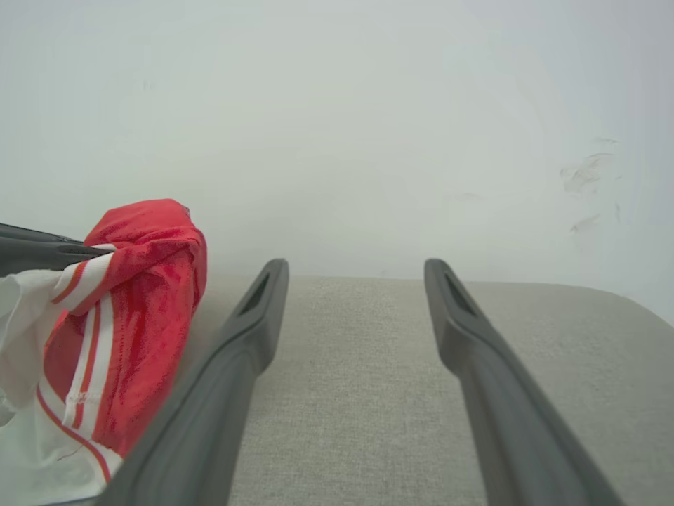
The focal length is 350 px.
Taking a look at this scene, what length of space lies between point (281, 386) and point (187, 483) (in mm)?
235

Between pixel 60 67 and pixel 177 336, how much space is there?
2.090 ft

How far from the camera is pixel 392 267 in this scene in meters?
0.647

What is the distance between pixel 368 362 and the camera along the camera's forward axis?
0.302m

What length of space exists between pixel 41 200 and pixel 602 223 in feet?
3.478

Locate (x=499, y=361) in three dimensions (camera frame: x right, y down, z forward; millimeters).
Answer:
(34, 22, 69)

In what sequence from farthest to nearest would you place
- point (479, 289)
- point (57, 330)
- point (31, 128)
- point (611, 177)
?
point (31, 128)
point (611, 177)
point (479, 289)
point (57, 330)

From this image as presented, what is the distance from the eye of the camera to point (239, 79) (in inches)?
21.60

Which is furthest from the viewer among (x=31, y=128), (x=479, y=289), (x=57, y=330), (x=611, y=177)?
(x=31, y=128)

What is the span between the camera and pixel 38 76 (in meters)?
0.586

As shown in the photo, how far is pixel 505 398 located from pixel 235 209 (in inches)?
24.64

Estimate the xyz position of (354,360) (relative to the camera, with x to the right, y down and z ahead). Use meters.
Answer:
(0.016, 0.096, 0.305)

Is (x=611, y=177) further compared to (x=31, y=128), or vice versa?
(x=31, y=128)

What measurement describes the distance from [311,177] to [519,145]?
346 mm

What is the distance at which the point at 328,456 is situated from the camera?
22.5 cm

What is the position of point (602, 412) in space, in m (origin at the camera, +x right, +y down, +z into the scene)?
(0.203, 0.123, 0.247)

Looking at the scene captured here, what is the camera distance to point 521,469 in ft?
0.174

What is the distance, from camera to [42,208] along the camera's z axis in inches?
27.30

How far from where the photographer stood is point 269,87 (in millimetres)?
548

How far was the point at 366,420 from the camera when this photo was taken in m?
0.248

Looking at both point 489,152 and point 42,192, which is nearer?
point 489,152

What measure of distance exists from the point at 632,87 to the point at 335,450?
639 millimetres

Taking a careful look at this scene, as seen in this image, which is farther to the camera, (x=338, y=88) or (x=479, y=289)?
(x=338, y=88)
